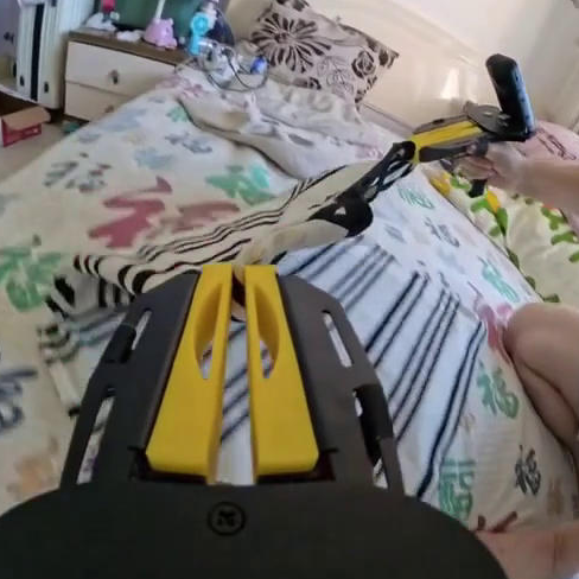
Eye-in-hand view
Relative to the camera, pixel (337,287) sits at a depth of 51.9 centimeters.
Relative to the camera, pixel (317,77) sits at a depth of 128.4 centimeters.
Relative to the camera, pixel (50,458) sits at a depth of 20.9 centimeters.
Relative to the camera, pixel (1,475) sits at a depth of 18.0 centimeters.
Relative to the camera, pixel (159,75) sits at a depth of 110.6 centimeters.
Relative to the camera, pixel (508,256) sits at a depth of 106.8 centimeters.
